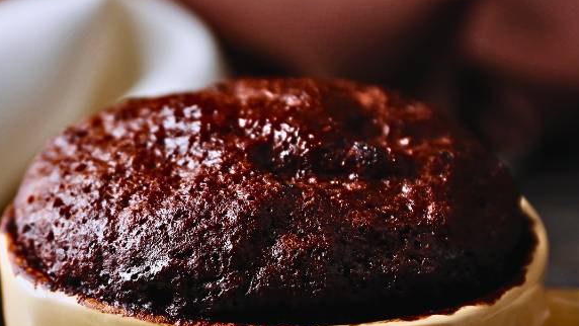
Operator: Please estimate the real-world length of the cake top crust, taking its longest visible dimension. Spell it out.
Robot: eight centimetres
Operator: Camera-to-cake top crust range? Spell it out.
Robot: thirty centimetres
